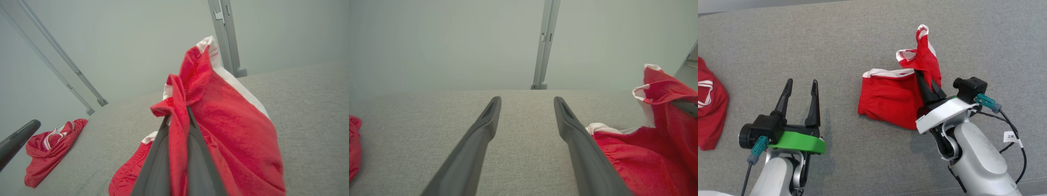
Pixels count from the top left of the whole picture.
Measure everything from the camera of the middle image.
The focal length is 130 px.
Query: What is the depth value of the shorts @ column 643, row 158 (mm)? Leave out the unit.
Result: 183
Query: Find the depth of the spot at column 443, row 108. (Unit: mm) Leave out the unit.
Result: 295
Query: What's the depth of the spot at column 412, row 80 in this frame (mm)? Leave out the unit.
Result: 605
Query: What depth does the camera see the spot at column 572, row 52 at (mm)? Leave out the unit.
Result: 684
